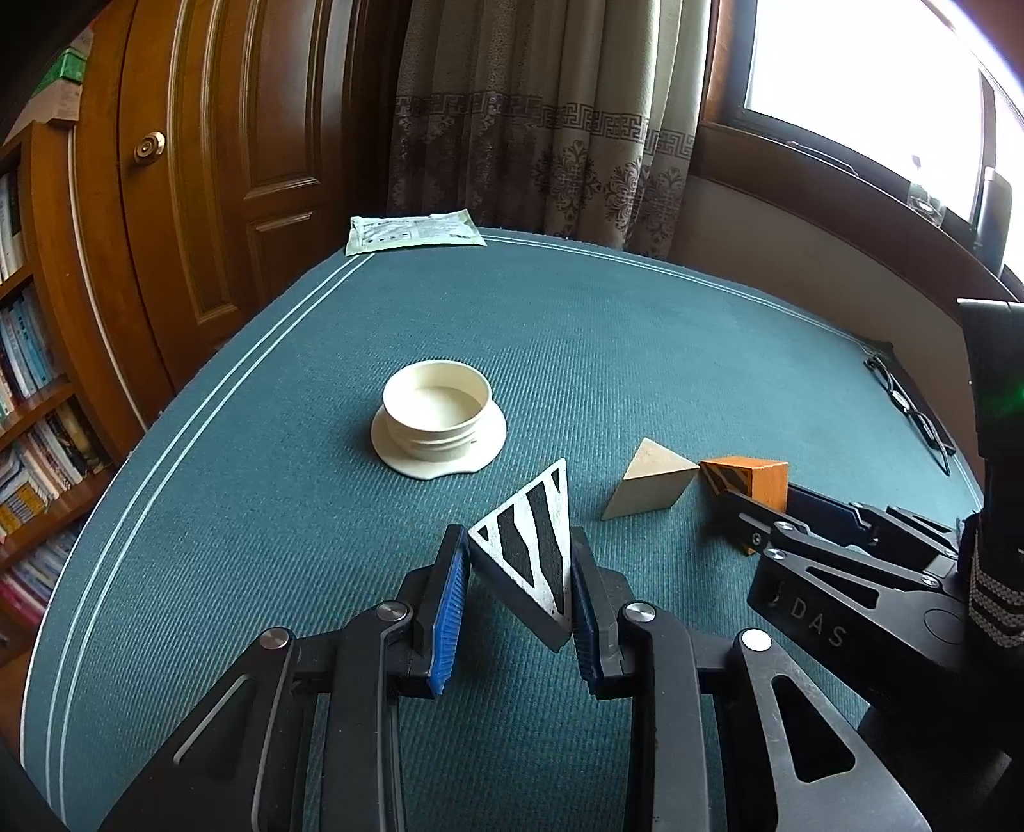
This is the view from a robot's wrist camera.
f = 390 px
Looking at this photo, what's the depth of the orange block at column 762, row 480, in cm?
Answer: 14.3
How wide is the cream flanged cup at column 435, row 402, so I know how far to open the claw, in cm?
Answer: 4.5
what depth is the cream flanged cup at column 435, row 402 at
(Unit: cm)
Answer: 18.2
